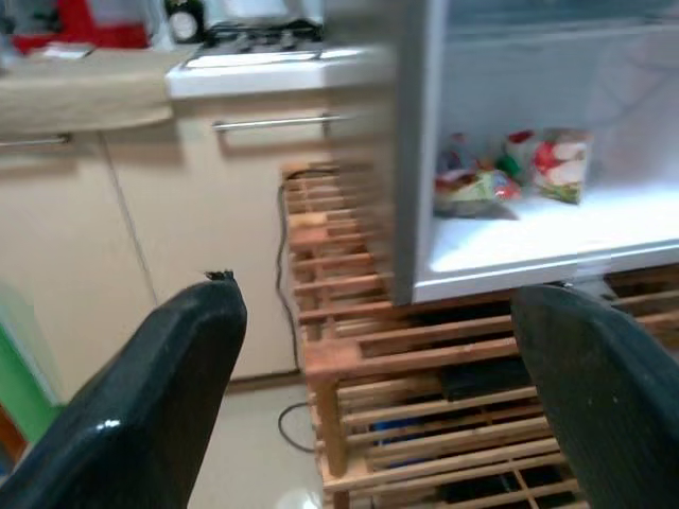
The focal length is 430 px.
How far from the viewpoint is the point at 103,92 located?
0.655 m

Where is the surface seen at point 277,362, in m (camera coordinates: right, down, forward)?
(-0.165, 0.268, 1.062)

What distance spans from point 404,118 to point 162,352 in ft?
0.984

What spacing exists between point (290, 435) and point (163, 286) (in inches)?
17.89

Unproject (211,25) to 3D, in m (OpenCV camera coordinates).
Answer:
(-0.333, -0.571, 1.073)

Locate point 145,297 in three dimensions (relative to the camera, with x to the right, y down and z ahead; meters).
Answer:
(-0.416, 0.093, 0.899)

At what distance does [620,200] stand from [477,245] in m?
0.215

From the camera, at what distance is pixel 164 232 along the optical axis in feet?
2.712

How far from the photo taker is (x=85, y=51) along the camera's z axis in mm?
895

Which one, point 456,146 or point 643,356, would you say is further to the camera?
point 456,146

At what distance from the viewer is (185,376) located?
0.224 feet

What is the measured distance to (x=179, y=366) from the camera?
0.218 feet

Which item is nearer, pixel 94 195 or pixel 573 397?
pixel 573 397

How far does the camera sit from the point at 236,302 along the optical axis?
0.304 feet

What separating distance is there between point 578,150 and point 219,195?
0.591 metres

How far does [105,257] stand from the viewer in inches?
32.87

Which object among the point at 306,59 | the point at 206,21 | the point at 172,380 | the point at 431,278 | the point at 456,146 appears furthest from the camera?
the point at 206,21

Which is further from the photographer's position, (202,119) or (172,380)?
(202,119)

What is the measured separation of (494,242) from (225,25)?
852 millimetres

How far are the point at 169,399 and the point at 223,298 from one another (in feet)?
0.089

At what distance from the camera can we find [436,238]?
0.468 m

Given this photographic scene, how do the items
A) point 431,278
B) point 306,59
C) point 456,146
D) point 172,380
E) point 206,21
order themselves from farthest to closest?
point 206,21 > point 306,59 > point 456,146 > point 431,278 > point 172,380

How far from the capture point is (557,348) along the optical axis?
83 millimetres
